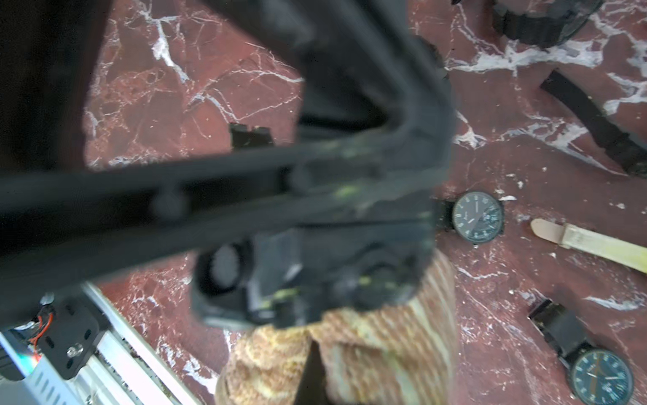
The range from the camera to the cream-strap watch located at (637,258) is 196 mm.
Depth-wise, of the tan striped cloth located at (373,355) and pixel (25,337), the nearer is the tan striped cloth located at (373,355).
Of pixel (28,343) and the round dark-dial watch located at (476,218), the one in front from the camera's view is the round dark-dial watch located at (476,218).
Measured from the camera, pixel (458,174) is 241 mm away.
The camera depth at pixel (608,296) is 211 mm.
